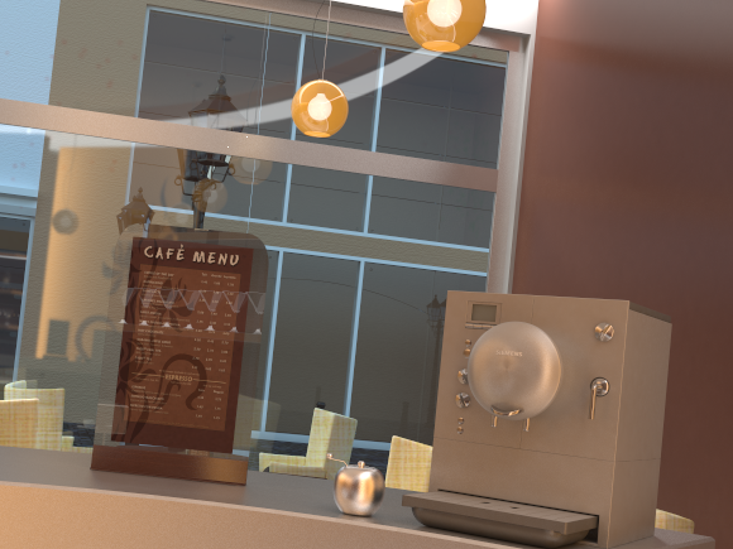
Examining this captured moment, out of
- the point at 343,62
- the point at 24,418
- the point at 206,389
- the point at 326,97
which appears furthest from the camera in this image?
the point at 343,62

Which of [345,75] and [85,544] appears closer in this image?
[85,544]

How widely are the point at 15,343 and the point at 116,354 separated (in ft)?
15.4

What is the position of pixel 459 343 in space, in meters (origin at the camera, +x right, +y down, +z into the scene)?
(0.14, 0.10, 1.68)

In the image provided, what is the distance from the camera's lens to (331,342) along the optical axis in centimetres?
677

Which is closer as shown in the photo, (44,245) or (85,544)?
(85,544)

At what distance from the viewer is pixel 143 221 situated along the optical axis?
255 inches

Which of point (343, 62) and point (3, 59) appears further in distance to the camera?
point (343, 62)

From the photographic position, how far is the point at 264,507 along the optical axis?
5.13ft

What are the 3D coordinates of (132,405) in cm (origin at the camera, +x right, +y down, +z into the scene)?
(-39, 22, 182)

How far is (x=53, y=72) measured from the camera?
6.37 metres

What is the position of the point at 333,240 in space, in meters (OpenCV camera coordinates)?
(-0.21, -0.21, 6.80)

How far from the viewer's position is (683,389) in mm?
5056

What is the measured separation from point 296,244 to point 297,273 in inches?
6.9

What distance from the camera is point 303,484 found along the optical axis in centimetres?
194

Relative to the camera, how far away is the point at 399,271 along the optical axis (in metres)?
6.92

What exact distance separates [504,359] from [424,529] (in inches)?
10.2

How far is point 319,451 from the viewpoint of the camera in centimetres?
671

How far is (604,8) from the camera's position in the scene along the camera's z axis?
20.7 feet

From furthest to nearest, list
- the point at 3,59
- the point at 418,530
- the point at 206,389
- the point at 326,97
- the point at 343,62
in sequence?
the point at 343,62, the point at 3,59, the point at 326,97, the point at 206,389, the point at 418,530

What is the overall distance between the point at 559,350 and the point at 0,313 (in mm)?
5202

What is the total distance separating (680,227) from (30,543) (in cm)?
422

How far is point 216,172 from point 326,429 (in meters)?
1.68
